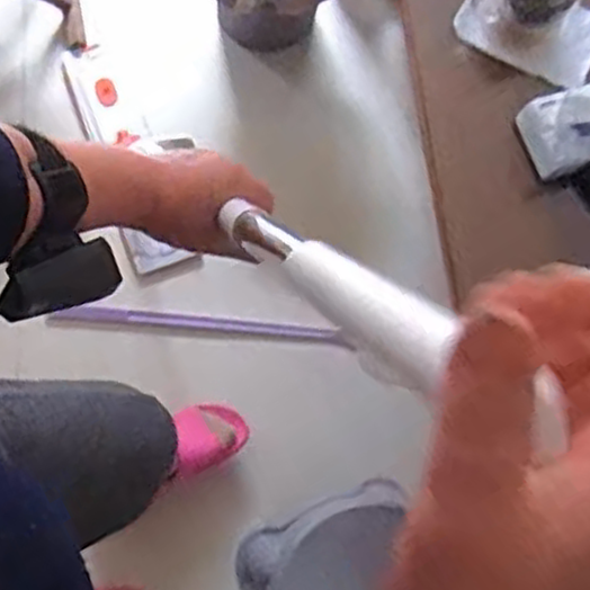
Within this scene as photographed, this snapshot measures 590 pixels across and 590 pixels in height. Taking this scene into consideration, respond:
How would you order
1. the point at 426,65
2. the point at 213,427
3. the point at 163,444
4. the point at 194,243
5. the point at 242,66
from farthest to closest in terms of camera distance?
the point at 242,66, the point at 213,427, the point at 426,65, the point at 163,444, the point at 194,243

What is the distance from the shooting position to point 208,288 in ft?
4.837

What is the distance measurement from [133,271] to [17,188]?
39.95 inches

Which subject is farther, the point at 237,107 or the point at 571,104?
the point at 237,107

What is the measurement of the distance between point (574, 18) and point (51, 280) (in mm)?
855

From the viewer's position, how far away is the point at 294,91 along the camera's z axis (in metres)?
1.637

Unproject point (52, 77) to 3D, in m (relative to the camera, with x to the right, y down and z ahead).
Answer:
(-0.459, -0.412, 1.528)

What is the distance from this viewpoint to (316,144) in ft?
5.345

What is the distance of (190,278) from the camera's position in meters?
1.467

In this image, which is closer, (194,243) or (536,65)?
(194,243)

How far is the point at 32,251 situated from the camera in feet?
1.555

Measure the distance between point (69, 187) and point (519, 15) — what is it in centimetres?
75.9

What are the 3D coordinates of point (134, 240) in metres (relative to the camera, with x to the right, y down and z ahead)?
(-0.280, -0.096, 1.442)

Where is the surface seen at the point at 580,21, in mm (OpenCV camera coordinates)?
(359, -348, 1085)

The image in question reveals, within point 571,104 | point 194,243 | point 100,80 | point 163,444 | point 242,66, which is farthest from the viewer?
point 242,66

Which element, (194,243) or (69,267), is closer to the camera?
(69,267)

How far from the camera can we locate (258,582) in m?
1.262

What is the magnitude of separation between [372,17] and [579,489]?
156.9 centimetres

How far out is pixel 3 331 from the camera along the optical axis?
1.372 meters

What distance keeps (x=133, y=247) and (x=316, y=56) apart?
52.2 centimetres

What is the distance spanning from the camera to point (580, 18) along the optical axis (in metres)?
1.084

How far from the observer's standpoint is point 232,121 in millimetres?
1708

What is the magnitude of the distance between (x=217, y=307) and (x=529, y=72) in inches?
25.57
